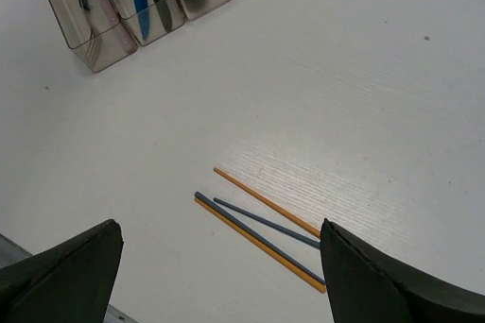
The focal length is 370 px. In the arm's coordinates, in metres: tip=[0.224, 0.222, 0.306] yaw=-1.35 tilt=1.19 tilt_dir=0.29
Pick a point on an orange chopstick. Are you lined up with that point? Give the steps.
Orange chopstick: at (223, 174)
Spot straight below the gripper: (272, 275)
Gap right in the picture ≈ -0.058 m
Gap up in the picture ≈ 0.124 m
Picture right, in the arm's axes = (cos(yaw), sin(yaw)) = (cos(-1.35), sin(-1.35)) = (0.219, -0.976)
Picture up, in the arm's axes = (-sin(yaw), cos(yaw)) = (0.976, 0.219)
Move = gap right × picture right + gap up × picture up = -0.058 × (0.219, -0.976) + 0.124 × (0.976, 0.219) = (0.108, 0.084) m
Goal = tip + move = (0.224, 0.222) + (0.108, 0.084) = (0.332, 0.306) m
Length of the move = √(0.108² + 0.084²) = 0.137 m
Lined up (within 0.02 m)? 0.137 ≥ 0.02, so no
